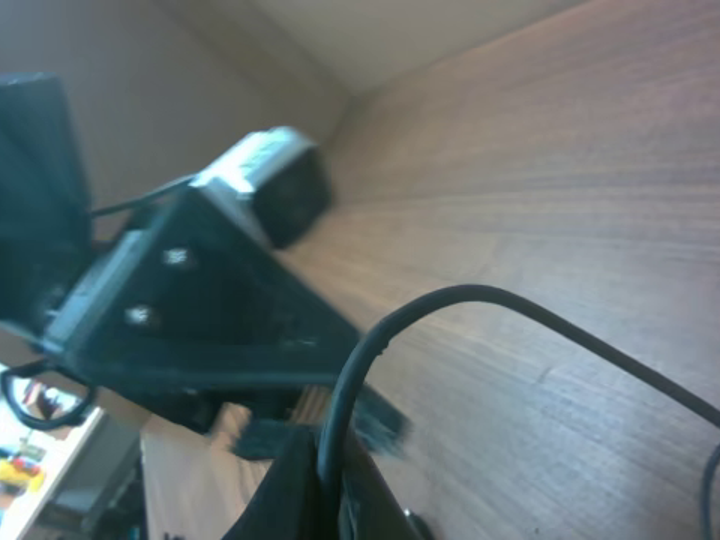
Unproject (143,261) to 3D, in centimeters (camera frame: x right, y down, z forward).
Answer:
(-6.4, -0.2, 13.9)

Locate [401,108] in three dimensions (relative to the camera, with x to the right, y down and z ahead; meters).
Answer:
(0.063, -0.249, 0.757)

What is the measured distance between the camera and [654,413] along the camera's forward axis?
256 mm

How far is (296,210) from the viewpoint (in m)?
0.22

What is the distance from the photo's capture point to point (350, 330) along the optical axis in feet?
0.45

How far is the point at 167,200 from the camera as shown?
0.492ft

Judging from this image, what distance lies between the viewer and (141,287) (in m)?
0.14

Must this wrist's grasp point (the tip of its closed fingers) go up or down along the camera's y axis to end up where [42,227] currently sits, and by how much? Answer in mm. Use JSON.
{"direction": "up", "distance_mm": 52}

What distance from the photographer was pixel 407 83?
0.80 metres

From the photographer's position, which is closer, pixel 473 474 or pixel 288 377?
pixel 288 377

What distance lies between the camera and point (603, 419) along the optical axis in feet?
0.90

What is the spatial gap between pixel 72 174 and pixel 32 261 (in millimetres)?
40

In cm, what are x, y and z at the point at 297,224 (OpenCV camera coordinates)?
(-3.0, -2.2, 22.8)

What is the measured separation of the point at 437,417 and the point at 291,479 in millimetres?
313

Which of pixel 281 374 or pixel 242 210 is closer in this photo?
pixel 281 374

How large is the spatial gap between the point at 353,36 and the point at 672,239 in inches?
25.73

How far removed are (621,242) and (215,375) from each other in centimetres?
29.1

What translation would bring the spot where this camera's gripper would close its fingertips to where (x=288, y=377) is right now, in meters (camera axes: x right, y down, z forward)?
(-0.013, -0.006, 0.036)

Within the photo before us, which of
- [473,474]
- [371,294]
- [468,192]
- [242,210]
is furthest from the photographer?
[371,294]

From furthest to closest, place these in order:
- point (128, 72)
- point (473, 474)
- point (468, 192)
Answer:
point (128, 72) > point (468, 192) > point (473, 474)

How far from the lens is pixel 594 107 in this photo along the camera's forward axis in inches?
16.38

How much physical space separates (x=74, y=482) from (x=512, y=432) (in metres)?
2.27

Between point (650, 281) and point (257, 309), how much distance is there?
25.2cm

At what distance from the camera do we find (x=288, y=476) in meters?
0.07

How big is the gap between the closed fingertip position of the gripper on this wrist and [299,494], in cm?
3.0

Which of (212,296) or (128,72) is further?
(128,72)

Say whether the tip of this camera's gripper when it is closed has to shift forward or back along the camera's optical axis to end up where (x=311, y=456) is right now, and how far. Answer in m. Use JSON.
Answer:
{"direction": "back", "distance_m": 0.018}
